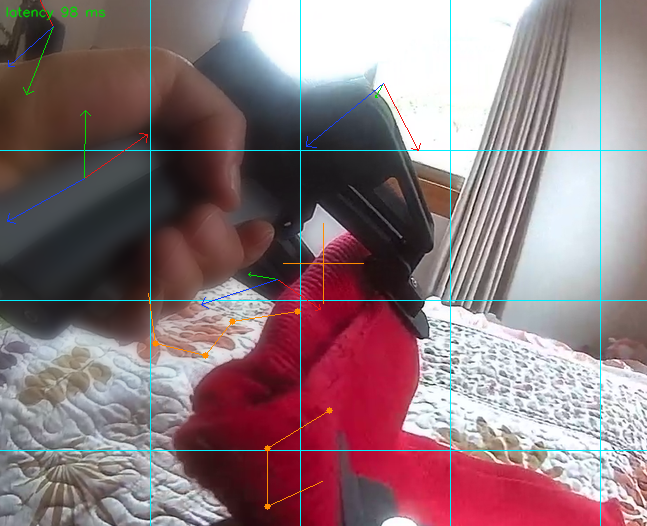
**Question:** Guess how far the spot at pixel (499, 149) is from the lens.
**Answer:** 177.6 cm.

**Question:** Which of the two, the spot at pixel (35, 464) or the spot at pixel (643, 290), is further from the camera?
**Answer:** The spot at pixel (643, 290).

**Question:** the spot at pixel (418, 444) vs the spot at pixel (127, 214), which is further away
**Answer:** The spot at pixel (418, 444).

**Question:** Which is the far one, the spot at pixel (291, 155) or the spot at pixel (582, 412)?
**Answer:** The spot at pixel (582, 412).

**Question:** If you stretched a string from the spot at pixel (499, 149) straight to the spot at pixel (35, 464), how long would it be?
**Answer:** 195.2 cm.

